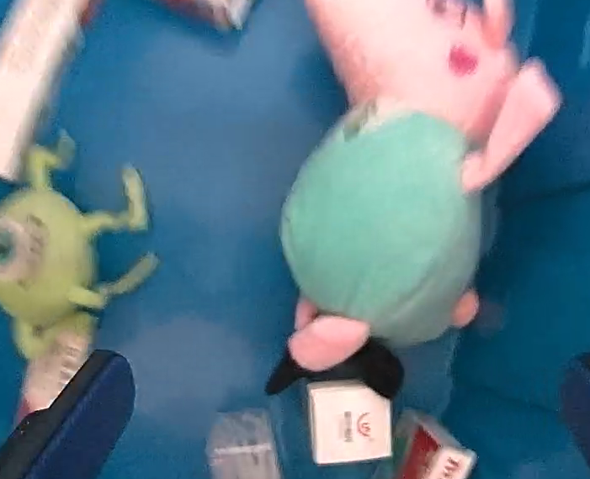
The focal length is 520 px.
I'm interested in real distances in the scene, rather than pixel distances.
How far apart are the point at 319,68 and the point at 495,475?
226 mm

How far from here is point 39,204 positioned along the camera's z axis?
0.23m

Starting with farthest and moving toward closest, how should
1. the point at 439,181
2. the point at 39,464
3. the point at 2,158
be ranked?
the point at 2,158 → the point at 439,181 → the point at 39,464

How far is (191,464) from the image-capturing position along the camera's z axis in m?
0.27

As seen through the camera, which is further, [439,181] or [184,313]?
[184,313]

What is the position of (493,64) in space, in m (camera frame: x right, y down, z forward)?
(0.081, -0.072, 0.194)

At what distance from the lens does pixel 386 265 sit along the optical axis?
18.1 cm

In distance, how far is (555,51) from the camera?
0.805 feet

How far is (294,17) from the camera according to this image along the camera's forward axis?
0.911 ft

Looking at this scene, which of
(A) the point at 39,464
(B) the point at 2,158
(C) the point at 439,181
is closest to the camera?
(A) the point at 39,464

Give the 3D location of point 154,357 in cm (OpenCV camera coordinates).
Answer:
(-7.6, 6.4, 26.8)

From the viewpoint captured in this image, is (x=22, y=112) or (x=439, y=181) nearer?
(x=439, y=181)

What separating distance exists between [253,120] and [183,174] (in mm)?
47

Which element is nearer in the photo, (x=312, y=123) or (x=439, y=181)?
(x=439, y=181)

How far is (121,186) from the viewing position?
272 mm

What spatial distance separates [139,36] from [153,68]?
0.02 metres

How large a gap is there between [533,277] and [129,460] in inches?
9.21

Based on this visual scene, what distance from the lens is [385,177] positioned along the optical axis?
0.591ft

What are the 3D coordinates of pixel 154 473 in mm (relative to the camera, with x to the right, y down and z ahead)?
(-81, 132, 265)

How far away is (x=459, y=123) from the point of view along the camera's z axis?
7.43 inches

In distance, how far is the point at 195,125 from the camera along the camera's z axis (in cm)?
27.4

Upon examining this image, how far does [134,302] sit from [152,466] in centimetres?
9.3

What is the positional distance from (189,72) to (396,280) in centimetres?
17.1
